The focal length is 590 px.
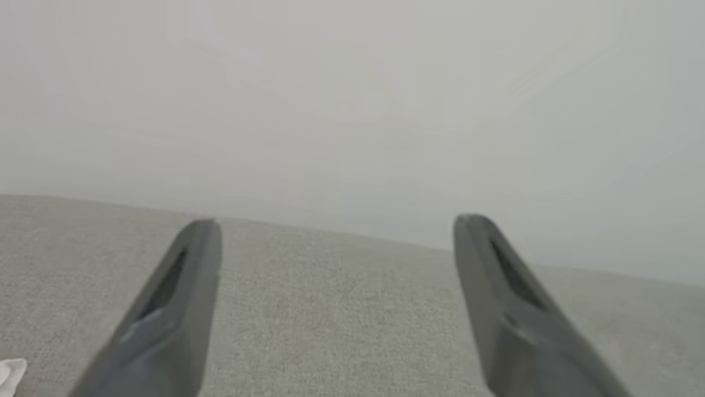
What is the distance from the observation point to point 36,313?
0.348 meters

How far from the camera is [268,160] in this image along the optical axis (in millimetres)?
629

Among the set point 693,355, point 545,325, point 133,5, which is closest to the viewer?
point 545,325

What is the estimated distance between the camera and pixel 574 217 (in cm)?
69.7

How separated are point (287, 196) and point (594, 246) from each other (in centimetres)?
37.4

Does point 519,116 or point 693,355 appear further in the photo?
point 519,116

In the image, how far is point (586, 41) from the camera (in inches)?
23.44

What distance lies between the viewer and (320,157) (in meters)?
0.633

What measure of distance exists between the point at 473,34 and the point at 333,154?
0.630 feet

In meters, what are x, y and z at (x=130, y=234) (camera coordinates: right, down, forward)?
(-0.166, 0.027, 0.439)

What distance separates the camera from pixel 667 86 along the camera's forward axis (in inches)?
24.67

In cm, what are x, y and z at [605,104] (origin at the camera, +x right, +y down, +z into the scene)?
(27.4, -10.2, 63.1)

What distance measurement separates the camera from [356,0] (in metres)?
0.556

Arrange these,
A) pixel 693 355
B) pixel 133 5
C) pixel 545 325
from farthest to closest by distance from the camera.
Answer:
1. pixel 133 5
2. pixel 693 355
3. pixel 545 325

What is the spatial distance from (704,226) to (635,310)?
1.268 feet

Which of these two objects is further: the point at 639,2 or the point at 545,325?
the point at 639,2

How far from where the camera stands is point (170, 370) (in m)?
0.076

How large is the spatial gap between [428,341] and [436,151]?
314 millimetres

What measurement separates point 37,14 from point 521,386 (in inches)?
23.51

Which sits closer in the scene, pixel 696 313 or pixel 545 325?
pixel 545 325

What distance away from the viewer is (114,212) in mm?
469

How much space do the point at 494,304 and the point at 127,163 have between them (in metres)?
0.599

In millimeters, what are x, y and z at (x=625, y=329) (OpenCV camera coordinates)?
(178, 85, 393)
